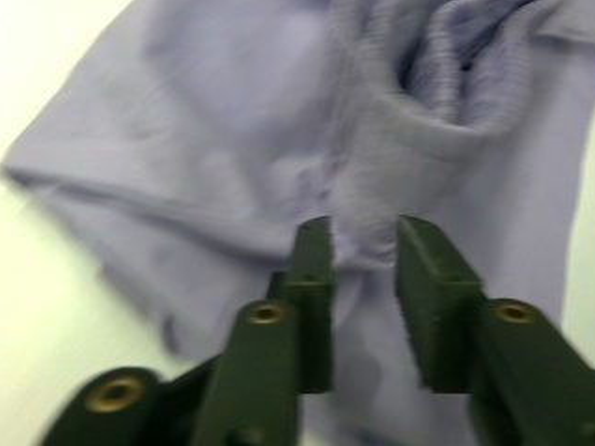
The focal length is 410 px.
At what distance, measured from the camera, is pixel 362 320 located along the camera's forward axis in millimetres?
110

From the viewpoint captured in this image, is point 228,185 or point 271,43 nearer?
point 228,185

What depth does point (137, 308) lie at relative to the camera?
5.98 inches

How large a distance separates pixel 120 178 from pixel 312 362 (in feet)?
0.29

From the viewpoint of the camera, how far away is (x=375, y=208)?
12.5 centimetres

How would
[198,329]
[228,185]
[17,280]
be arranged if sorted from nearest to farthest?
[198,329], [228,185], [17,280]

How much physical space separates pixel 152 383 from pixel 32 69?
0.705 feet

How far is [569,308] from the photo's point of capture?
5.15 inches

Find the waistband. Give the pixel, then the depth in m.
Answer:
[360, 217], 0.123 m

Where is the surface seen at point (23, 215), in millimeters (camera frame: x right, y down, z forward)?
(-113, -3, 176)

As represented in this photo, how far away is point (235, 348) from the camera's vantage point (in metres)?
0.06

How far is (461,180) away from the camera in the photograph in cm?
14.0

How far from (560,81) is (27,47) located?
26.6 cm

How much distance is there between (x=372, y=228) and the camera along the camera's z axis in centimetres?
12.1

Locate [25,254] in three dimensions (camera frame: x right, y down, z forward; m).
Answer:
(-0.107, 0.012, 0.168)

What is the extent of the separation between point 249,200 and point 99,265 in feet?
0.23

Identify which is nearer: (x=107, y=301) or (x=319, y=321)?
(x=319, y=321)

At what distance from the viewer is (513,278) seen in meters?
0.12
